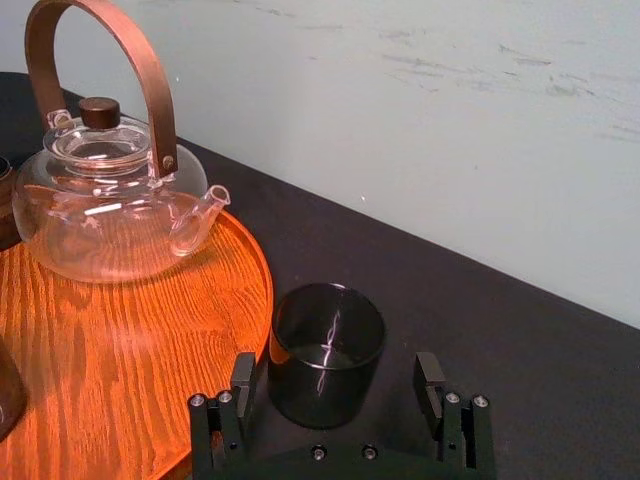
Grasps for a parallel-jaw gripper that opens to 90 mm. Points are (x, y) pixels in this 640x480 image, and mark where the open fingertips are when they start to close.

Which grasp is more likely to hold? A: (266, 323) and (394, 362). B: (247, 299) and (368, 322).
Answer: A

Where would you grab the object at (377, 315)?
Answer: [[253, 340], [395, 368]]

